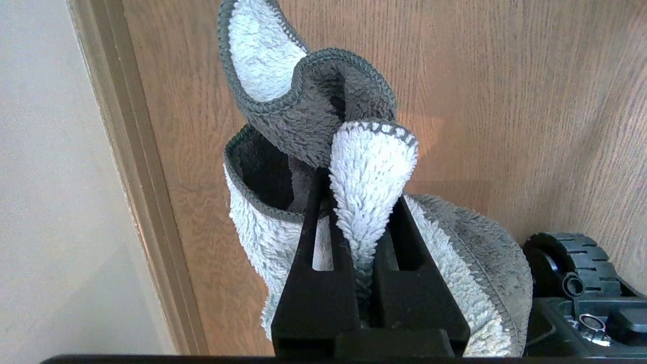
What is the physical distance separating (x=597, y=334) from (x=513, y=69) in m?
0.32

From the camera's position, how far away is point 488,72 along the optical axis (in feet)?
1.40

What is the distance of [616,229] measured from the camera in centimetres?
52.3

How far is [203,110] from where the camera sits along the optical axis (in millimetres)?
452

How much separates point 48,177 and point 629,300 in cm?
64.1

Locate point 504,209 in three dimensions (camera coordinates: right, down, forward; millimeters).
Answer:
(282, 36, 513)

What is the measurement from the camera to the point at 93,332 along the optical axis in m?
0.40

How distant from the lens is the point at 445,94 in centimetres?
43.8

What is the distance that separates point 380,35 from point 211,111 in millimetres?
246

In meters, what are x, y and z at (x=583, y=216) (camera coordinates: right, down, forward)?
(0.409, 0.047, 0.514)

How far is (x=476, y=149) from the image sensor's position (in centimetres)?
47.1

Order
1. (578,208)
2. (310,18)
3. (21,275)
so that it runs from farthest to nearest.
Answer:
1. (578,208)
2. (310,18)
3. (21,275)

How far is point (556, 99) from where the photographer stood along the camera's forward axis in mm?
438

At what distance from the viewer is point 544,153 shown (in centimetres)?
47.1

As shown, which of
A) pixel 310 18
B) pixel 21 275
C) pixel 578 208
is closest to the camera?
pixel 21 275

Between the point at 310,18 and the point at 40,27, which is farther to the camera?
the point at 310,18

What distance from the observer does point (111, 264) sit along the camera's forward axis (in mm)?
420

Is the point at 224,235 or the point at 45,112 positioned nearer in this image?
the point at 45,112

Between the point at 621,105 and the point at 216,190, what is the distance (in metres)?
0.59

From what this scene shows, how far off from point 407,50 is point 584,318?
36.8 centimetres

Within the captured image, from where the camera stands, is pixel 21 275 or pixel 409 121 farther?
pixel 409 121

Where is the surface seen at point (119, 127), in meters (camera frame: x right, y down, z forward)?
(-0.260, -0.075, 0.414)

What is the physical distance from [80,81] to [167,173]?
16.9 cm
